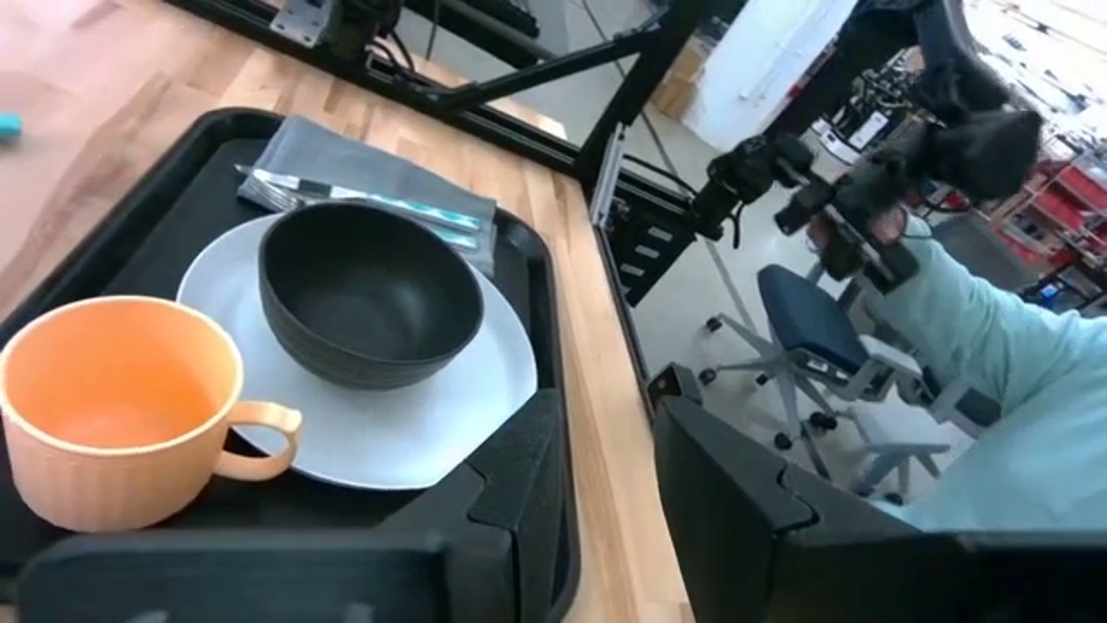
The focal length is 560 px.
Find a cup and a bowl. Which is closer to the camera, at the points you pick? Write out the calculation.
Cup: pixel (121, 366), depth ≈ 28.9 cm
Bowl: pixel (371, 288), depth ≈ 44.4 cm
Comparison: 28.9 < 44.4
Closer: cup
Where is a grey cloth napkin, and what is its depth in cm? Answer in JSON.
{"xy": [313, 154], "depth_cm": 54.1}
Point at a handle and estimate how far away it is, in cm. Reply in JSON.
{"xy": [244, 468], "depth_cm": 30.6}
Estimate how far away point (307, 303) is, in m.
0.406
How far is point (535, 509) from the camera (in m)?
0.068
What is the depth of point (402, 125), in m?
0.720
